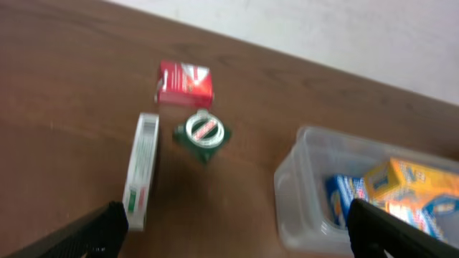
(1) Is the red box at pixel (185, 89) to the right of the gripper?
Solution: No.
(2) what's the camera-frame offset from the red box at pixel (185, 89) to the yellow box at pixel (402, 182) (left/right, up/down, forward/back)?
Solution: Right: 0.298 m / down: 0.133 m / back: 0.064 m.
